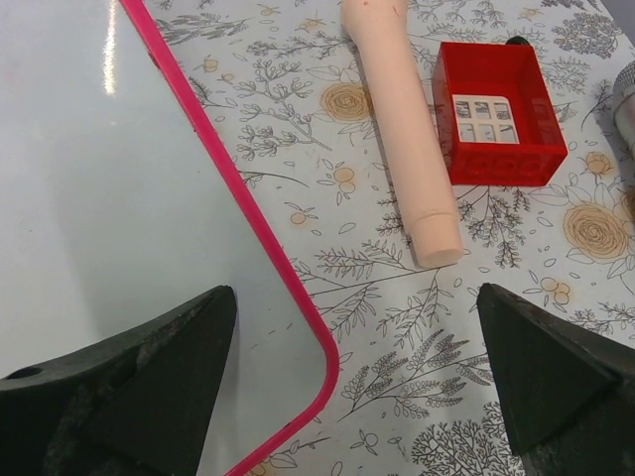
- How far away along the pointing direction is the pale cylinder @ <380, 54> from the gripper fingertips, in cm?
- 19.5 centimeters along the approach axis.
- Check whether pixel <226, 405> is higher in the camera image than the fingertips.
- No.
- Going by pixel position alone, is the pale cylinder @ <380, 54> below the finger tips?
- No.
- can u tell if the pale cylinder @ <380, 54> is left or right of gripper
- Right, that's it.
